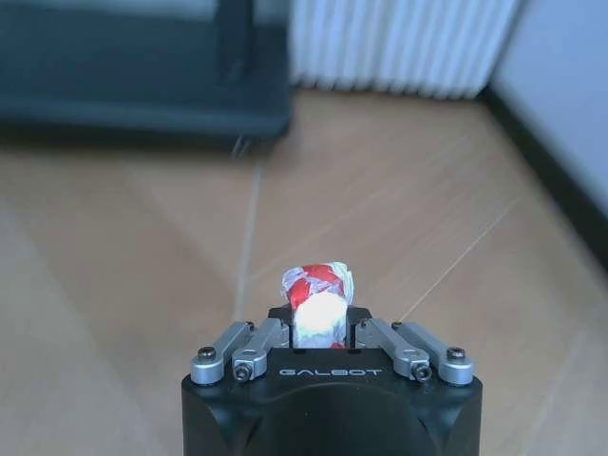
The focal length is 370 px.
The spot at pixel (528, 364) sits 0.38 m from the camera.
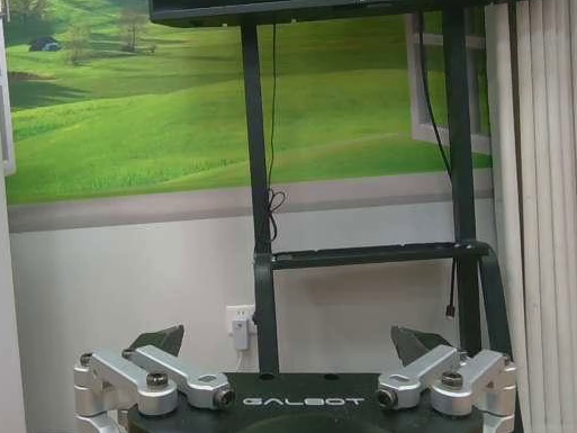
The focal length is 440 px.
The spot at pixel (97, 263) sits 1.27 m from the camera.
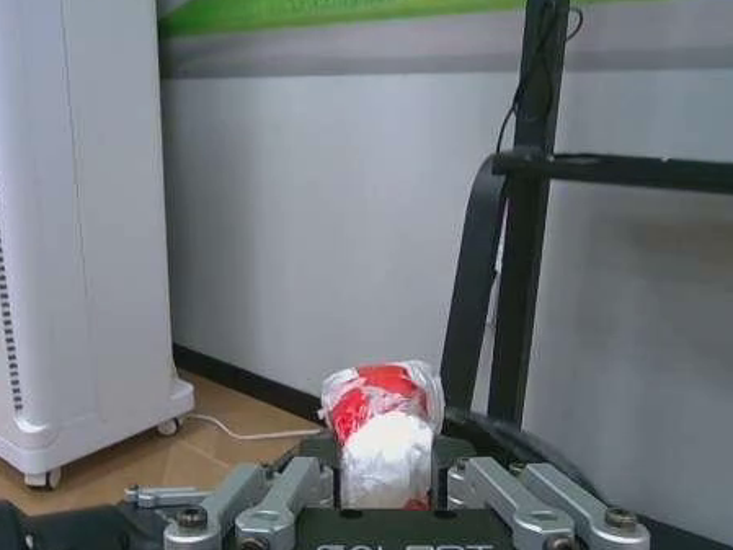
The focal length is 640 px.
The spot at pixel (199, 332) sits 1.52 m from the camera.
